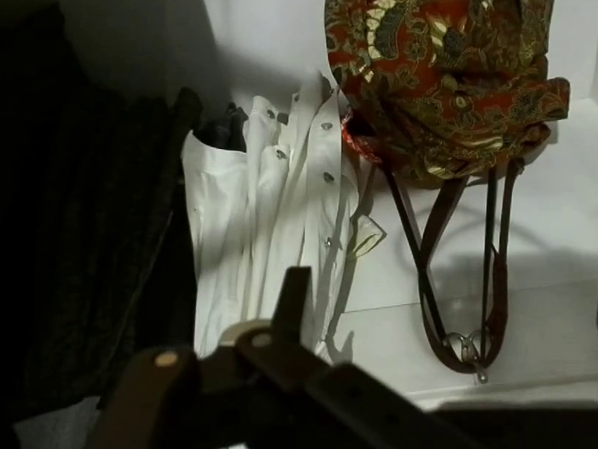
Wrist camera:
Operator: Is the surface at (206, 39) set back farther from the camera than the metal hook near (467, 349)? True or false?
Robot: true
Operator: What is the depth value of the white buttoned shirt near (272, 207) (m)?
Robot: around 0.723 m
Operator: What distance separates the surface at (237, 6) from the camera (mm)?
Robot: around 874 mm
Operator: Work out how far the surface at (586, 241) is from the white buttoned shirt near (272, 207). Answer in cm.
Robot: around 44.7 cm
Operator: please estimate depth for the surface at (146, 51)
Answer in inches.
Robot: around 37.1 in
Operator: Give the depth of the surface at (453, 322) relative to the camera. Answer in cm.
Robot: around 72.6 cm
